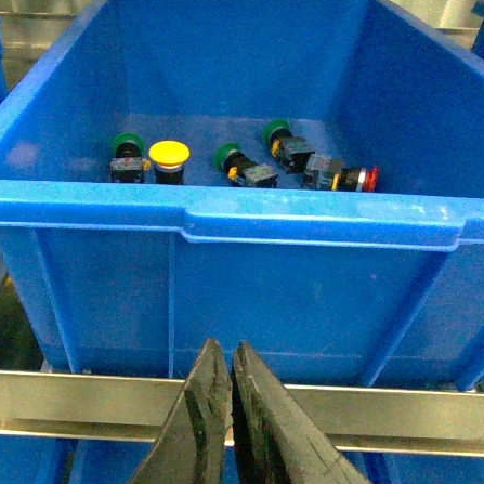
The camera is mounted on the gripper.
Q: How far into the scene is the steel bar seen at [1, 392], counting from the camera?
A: I'd estimate 291 millimetres.
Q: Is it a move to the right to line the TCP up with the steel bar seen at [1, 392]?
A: no
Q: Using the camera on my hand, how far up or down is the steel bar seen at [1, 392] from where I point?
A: Go 155 millimetres down.
